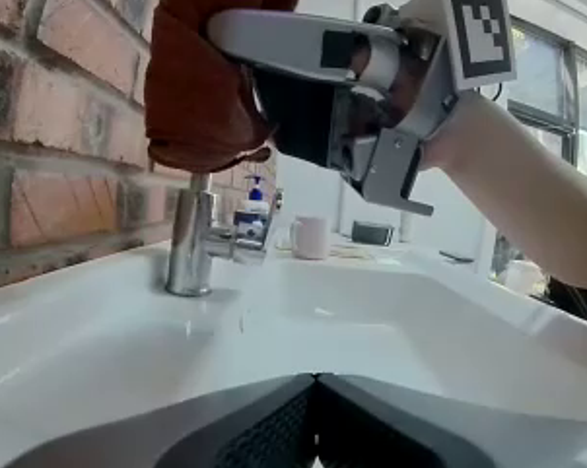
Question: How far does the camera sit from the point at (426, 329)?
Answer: I'd estimate 45.9 centimeters.

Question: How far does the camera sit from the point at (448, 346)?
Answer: I'd estimate 39.0 centimeters.

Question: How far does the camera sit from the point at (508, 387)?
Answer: I'd estimate 26.4 centimeters.

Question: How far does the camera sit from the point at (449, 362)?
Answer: I'd estimate 36.8 centimeters.

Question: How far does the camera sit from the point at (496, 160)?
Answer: I'd estimate 17.2 centimeters.

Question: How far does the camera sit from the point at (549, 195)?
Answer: I'd estimate 15.9 centimeters.

